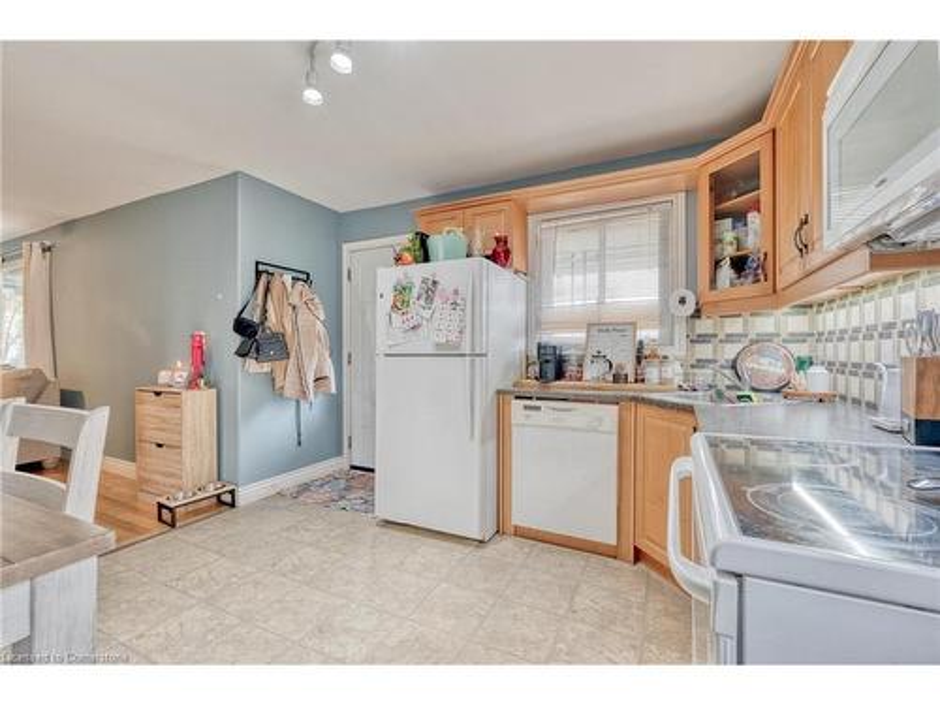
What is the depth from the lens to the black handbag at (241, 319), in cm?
283.2
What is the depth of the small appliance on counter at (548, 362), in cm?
267.2
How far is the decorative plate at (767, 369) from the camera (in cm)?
197.9
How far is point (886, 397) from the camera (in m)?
1.229
